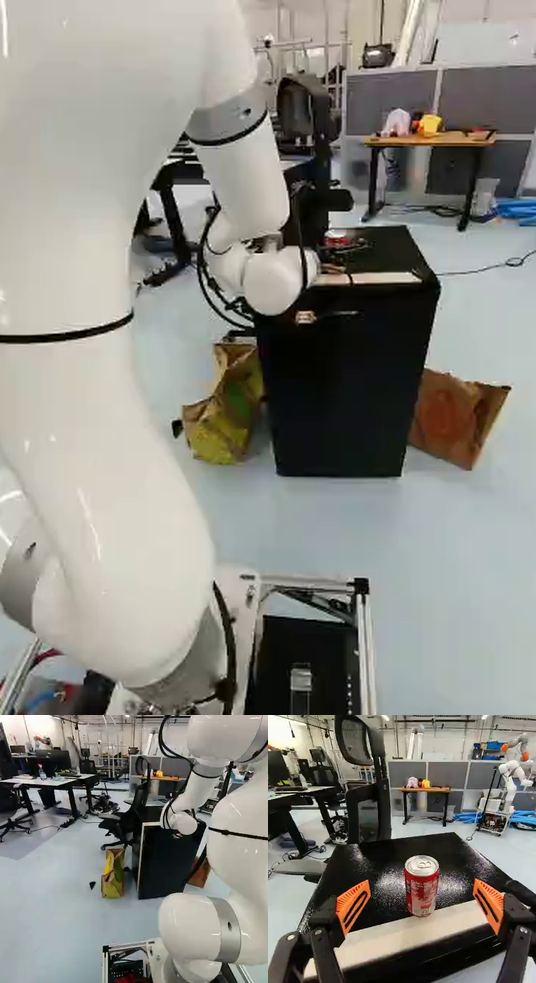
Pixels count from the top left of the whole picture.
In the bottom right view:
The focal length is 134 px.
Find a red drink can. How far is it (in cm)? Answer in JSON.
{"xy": [421, 888], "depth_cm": 20.9}
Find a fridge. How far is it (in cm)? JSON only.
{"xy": [394, 854], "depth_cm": 43.4}
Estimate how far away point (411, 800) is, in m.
3.230
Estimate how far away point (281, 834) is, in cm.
247.1
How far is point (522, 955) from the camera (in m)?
0.088
